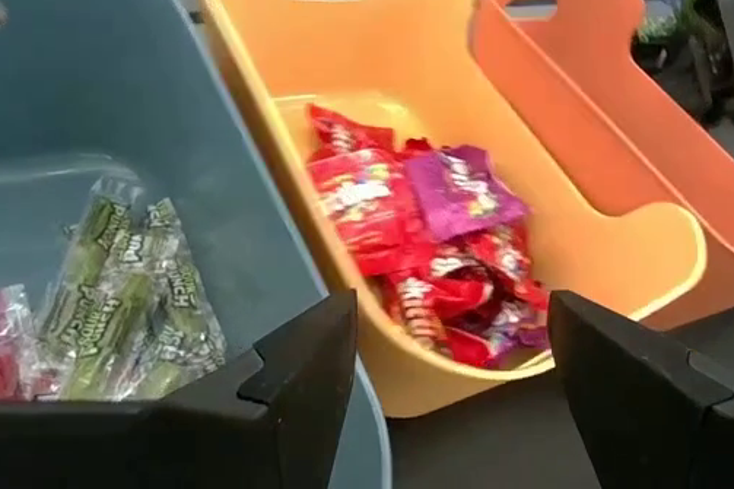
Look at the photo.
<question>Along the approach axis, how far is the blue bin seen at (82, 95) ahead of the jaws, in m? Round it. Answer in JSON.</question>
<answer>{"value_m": 0.15}</answer>
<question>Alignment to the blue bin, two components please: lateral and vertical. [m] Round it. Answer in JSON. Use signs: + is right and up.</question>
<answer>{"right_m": -0.18, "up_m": 0.04}</answer>
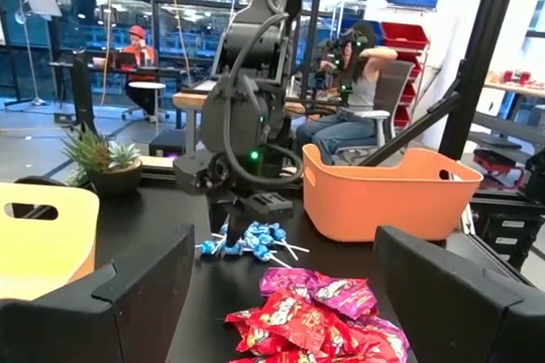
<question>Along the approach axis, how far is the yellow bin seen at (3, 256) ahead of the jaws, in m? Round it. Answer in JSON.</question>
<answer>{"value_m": 0.23}</answer>
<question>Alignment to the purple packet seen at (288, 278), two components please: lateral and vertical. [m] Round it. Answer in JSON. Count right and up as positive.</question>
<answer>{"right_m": 0.03, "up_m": -0.19}</answer>
